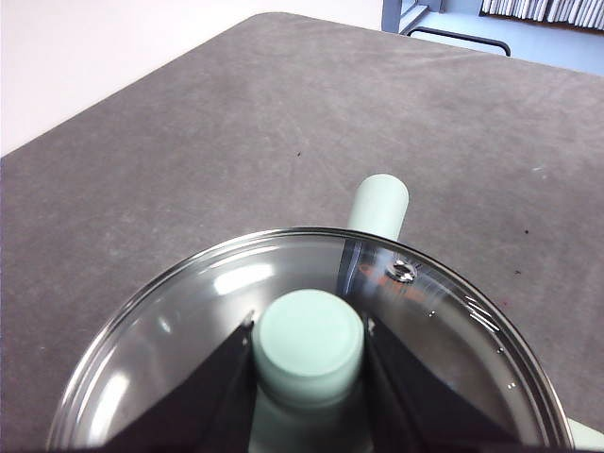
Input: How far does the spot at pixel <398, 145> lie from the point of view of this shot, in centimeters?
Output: 49.2 centimeters.
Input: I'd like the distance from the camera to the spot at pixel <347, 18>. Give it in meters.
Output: 1.191 meters.
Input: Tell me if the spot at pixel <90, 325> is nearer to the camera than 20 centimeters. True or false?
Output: False.
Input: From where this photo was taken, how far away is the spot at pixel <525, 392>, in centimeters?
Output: 14.5 centimeters.
